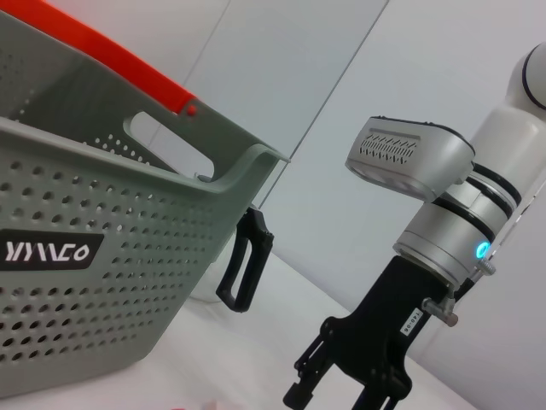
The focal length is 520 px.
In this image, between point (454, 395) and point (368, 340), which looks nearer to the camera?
point (368, 340)

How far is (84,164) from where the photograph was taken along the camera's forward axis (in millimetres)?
229

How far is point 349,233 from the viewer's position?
93.8cm

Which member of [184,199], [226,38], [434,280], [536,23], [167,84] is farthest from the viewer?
[536,23]

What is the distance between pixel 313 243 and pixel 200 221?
64.8cm

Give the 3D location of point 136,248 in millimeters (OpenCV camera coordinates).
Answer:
(-75, 23, 296)

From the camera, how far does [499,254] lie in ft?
2.756

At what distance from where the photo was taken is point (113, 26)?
510 mm

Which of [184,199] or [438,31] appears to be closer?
[184,199]

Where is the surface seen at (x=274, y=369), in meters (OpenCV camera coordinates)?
(0.007, 0.162, 0.524)

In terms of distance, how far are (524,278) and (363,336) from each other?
561 mm

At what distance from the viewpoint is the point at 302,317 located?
2.400 ft

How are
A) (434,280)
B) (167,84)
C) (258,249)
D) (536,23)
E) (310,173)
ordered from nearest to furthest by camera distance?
(434,280)
(167,84)
(258,249)
(536,23)
(310,173)

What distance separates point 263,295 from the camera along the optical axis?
2.368 ft

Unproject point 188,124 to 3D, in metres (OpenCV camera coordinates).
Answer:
(-0.068, -0.073, 0.449)

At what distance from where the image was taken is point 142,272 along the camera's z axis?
31.4 cm

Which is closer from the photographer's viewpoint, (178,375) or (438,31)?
(178,375)

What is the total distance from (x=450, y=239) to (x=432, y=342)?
57.0 cm

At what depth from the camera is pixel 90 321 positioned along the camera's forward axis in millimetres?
301

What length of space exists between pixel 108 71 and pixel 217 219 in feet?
0.708

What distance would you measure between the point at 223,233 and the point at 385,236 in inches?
23.38

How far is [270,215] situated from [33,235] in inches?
30.68

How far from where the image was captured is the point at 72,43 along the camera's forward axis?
0.468m
